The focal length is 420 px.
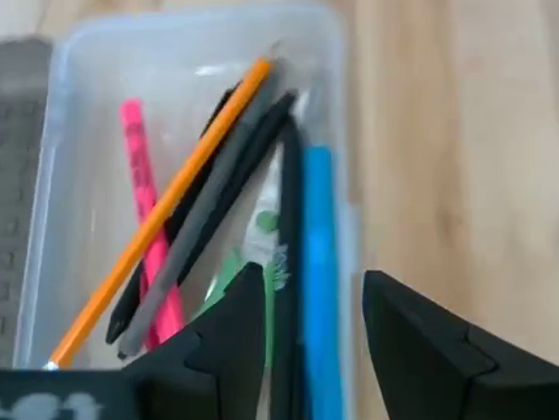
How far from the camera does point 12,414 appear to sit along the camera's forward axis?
0.115 ft

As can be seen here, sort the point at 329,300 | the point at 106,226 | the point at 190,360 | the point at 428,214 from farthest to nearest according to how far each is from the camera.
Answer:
the point at 106,226 > the point at 428,214 > the point at 329,300 > the point at 190,360

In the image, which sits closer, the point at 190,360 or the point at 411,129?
the point at 190,360

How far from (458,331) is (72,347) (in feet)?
0.485

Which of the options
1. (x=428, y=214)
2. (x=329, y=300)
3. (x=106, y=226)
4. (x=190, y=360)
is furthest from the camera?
(x=106, y=226)

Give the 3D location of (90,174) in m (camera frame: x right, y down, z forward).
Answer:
(-0.095, -0.018, 0.213)

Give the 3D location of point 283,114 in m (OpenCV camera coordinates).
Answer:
(0.002, -0.045, 0.200)

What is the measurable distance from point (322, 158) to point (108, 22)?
0.120m

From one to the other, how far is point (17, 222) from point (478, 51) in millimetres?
249

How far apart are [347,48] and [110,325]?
0.176m

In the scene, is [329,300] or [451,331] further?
[329,300]

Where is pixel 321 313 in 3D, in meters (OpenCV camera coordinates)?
(0.016, 0.041, 0.165)

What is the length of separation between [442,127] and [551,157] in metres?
0.048

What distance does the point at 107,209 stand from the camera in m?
0.212

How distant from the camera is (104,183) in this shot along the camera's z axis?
0.215m

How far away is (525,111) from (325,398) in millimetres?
154

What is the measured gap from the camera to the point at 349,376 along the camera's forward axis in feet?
0.516

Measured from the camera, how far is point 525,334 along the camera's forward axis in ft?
0.556

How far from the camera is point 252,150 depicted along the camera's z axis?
19.6cm

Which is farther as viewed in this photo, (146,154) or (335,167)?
(146,154)

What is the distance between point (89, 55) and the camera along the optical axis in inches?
8.17

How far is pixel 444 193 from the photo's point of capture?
0.622 ft

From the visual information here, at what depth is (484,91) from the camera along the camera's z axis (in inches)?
7.78
